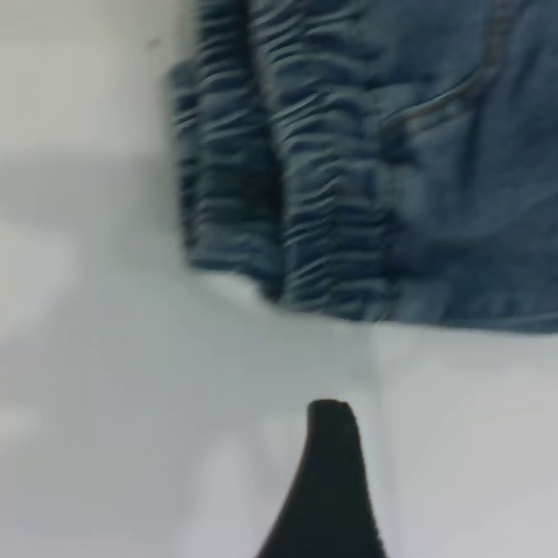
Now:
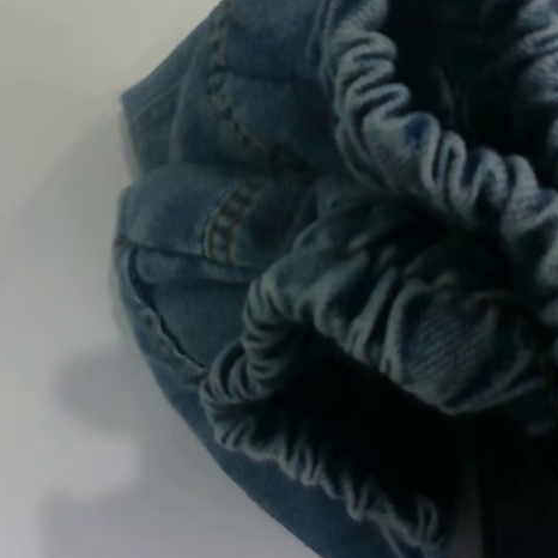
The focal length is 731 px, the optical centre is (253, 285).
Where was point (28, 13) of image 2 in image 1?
out of view
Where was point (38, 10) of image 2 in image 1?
out of view
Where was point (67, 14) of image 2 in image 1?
out of view
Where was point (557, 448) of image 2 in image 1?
on the gripper
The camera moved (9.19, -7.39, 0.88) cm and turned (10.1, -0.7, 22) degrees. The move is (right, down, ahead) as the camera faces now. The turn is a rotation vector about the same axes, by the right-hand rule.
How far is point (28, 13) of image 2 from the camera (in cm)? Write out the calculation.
In image 1: out of view, so can't triangulate
Depth by eye ≈ 36.3 cm
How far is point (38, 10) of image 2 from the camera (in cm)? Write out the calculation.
In image 1: out of view, so can't triangulate
Depth by eye ≈ 36.3 cm
